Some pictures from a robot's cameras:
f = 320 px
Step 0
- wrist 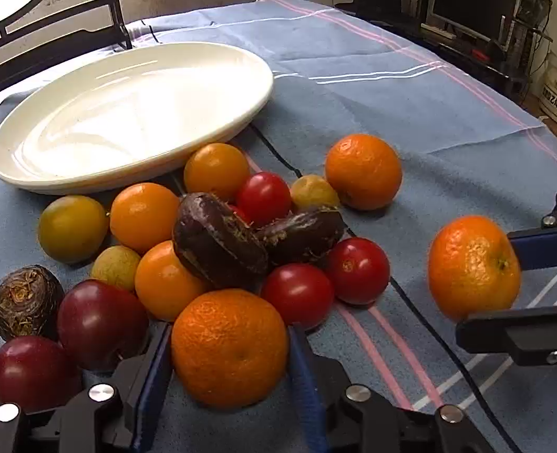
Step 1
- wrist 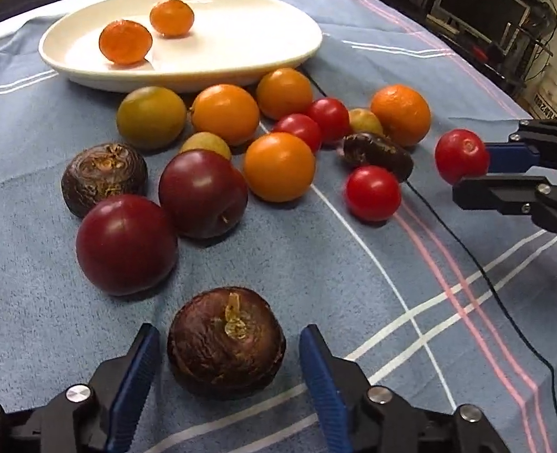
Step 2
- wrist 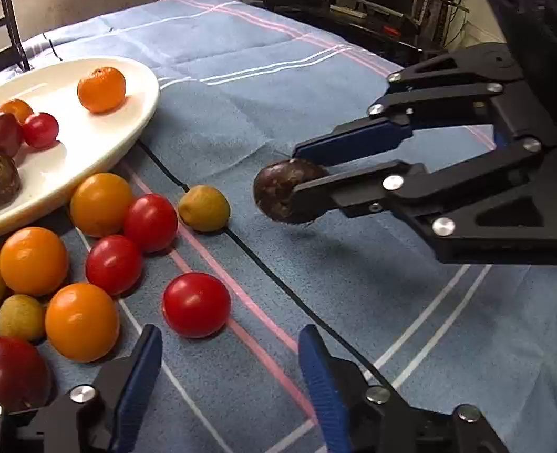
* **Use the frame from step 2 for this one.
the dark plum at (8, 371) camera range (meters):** 0.084
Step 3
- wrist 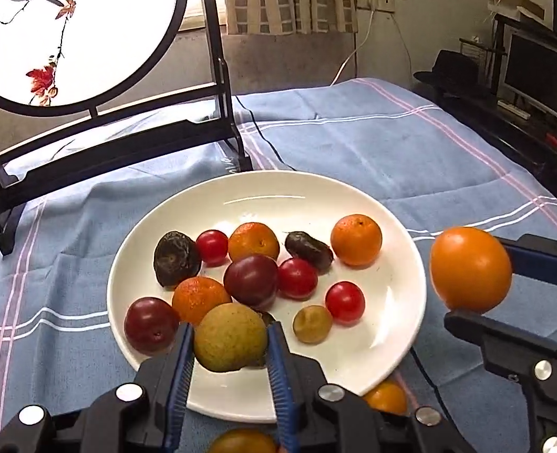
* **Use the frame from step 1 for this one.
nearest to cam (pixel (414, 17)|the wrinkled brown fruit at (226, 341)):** wrinkled brown fruit at (226, 341)
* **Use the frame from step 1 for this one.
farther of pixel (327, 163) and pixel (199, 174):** pixel (327, 163)
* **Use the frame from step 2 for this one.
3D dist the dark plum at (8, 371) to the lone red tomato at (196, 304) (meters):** 0.086
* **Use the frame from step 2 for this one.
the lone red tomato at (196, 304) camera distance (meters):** 0.126
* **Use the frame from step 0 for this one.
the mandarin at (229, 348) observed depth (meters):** 0.097
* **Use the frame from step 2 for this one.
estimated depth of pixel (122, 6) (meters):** 0.872
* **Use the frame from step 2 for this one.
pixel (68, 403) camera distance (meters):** 0.058
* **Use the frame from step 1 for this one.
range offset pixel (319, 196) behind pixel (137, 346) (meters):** 0.085
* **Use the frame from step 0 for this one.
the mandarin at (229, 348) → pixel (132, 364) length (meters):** 0.032
